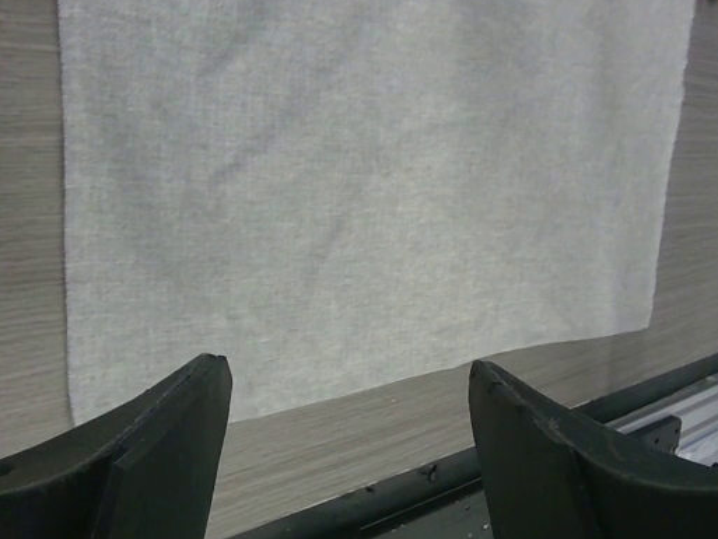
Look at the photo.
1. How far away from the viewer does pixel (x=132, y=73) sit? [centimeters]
Looks like 24.8 cm.
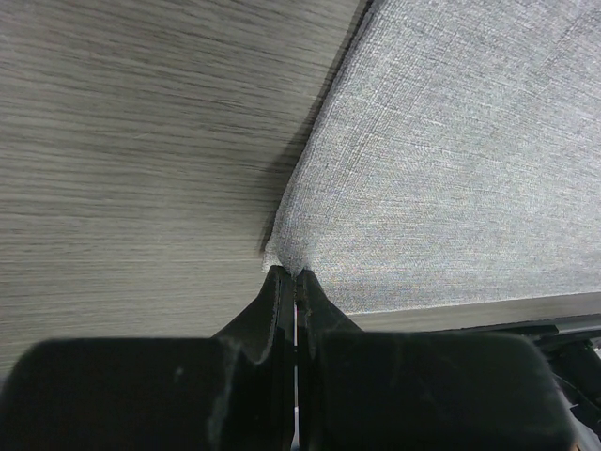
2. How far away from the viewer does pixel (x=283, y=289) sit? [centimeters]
Looks like 11.1 cm.
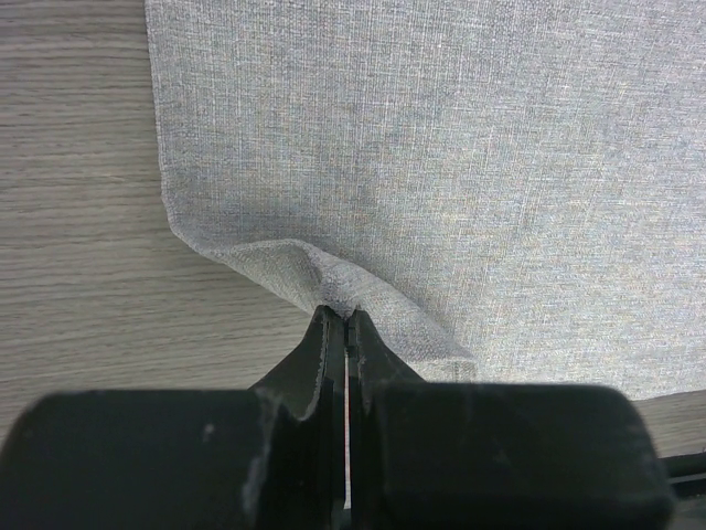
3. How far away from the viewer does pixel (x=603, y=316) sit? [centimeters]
Looks like 21.3 cm.
